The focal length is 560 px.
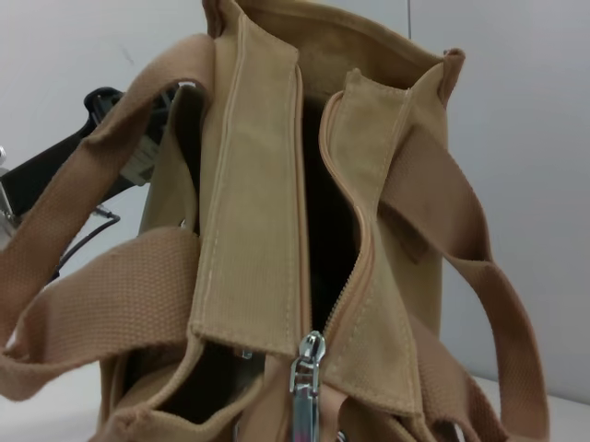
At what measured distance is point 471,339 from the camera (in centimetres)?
69.0

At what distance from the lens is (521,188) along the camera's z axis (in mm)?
554

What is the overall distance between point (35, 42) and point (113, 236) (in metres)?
0.287

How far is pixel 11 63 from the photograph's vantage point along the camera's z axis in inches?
29.19

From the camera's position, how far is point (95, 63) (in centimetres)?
81.1

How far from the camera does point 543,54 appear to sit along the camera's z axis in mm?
519

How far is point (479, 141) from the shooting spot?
57.8 centimetres

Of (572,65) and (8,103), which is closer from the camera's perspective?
(572,65)

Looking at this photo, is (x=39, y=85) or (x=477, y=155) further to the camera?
(x=39, y=85)

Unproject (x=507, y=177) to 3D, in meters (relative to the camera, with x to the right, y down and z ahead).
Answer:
(0.207, -0.045, 0.563)

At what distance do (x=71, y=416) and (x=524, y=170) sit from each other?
542mm

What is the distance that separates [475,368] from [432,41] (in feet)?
1.289

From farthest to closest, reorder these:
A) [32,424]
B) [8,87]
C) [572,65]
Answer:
[8,87] > [32,424] > [572,65]

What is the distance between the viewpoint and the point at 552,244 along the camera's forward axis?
54.5 cm

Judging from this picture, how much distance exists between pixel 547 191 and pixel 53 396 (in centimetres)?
57.8

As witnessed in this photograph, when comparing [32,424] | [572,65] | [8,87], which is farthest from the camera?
[8,87]

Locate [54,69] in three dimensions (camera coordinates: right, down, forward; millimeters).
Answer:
(-339, -211, 776)

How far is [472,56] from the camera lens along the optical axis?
22.83 inches

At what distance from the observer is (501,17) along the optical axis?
0.549m

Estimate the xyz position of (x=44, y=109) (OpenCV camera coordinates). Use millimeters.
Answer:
(-351, -155, 772)

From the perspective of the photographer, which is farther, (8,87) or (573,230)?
(8,87)

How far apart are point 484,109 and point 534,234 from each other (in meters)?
0.136

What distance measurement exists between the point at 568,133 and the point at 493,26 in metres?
0.133
